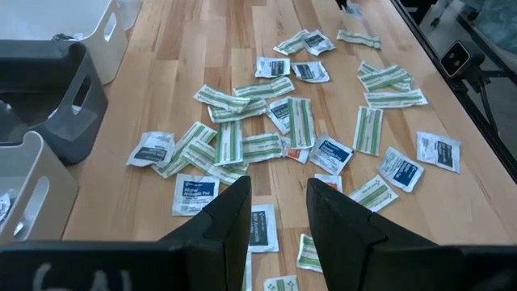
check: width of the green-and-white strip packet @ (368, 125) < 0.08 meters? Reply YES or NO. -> YES
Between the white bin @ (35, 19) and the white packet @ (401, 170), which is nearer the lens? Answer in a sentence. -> Of the white packet @ (401, 170) and the white bin @ (35, 19), the lower depth value goes to the white packet.
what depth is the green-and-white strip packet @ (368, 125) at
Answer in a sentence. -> The camera's distance to the green-and-white strip packet @ (368, 125) comes out to 0.371 meters.
